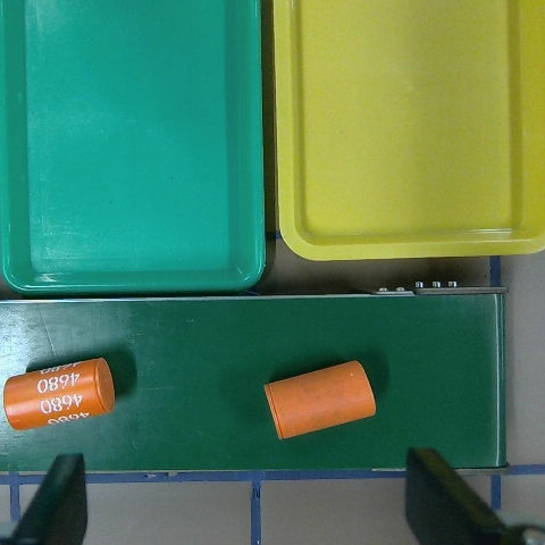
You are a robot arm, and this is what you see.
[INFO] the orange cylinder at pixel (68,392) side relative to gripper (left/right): Left
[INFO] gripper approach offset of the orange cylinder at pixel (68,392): 11in
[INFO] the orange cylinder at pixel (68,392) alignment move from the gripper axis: Left 5in; down 3in
